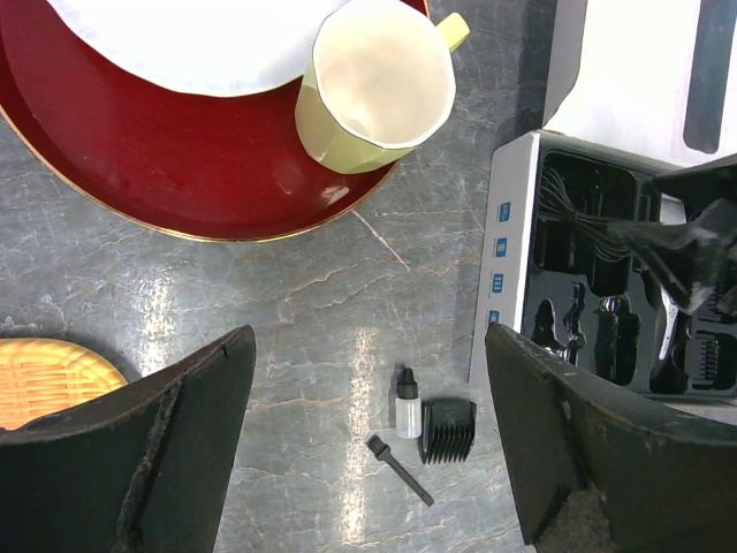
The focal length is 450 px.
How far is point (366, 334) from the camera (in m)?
0.363
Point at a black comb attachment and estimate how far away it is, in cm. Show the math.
Position in the image: (449, 419)
Endpoints: (446, 462), (450, 399)
Span in the image = sqrt((450 - 446)**2 + (462 - 399)**2) = 63 px
Physical span ~ 5.5 cm
Depth = focal length * physical span / span in the image = 450 * 5.5 / 63 = 39.3 cm
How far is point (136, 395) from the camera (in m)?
0.088
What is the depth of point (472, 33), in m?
0.391
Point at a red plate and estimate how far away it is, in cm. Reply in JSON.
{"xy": [190, 166], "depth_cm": 31.8}
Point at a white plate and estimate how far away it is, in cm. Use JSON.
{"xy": [196, 46], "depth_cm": 28.8}
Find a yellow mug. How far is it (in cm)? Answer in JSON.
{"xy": [377, 92], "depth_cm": 30.8}
